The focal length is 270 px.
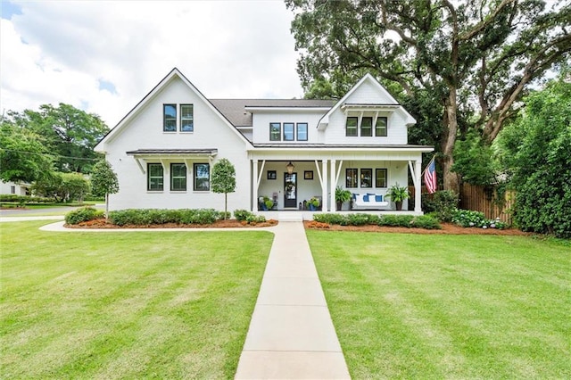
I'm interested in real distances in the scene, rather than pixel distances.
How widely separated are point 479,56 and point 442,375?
19.5 metres

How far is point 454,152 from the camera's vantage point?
55.1ft

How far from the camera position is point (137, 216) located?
12.4m

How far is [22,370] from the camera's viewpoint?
2.71 meters

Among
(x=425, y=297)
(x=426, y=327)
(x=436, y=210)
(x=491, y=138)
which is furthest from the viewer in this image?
(x=491, y=138)

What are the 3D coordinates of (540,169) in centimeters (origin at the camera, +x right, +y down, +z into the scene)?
(975, -77, 1033)

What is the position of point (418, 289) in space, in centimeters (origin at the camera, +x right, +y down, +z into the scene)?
(242, 180, 489)

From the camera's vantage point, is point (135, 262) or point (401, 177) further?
point (401, 177)

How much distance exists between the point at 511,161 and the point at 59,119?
6058 cm

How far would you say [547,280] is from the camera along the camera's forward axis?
557cm

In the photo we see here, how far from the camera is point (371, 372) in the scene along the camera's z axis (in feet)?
8.66

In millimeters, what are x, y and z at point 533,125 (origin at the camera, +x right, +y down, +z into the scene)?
(9024, -2349, 9797)

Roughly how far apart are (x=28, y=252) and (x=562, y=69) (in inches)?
1050

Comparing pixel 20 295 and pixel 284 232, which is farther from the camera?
pixel 284 232

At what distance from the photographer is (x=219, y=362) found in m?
2.77

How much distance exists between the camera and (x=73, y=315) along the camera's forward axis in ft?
12.7

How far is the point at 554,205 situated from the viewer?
987cm

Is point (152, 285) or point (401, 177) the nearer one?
point (152, 285)

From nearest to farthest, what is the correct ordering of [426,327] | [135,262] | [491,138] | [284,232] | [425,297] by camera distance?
1. [426,327]
2. [425,297]
3. [135,262]
4. [284,232]
5. [491,138]

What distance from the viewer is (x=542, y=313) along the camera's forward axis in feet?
13.2

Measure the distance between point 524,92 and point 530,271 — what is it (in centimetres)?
1857

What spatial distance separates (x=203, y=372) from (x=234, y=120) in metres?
16.5

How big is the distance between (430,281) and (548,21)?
19.7 metres
